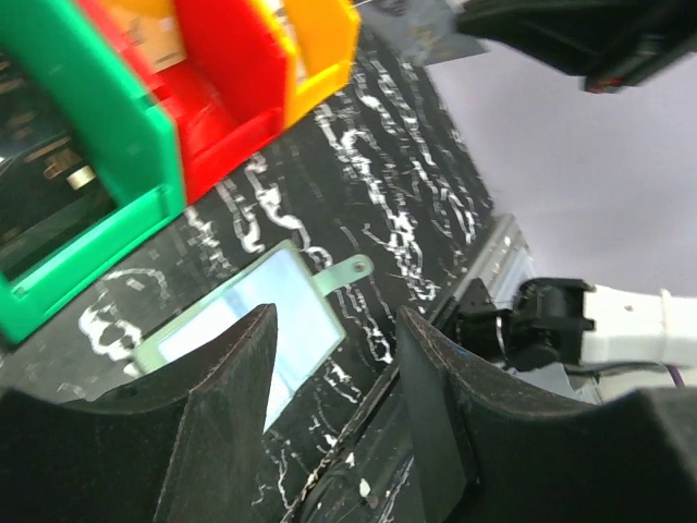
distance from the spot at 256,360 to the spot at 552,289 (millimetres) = 407
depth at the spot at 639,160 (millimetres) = 579
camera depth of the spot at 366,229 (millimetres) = 452
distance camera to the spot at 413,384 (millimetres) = 113
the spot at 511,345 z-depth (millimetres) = 450
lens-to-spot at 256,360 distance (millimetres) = 113
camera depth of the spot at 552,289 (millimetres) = 440
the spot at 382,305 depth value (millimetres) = 442
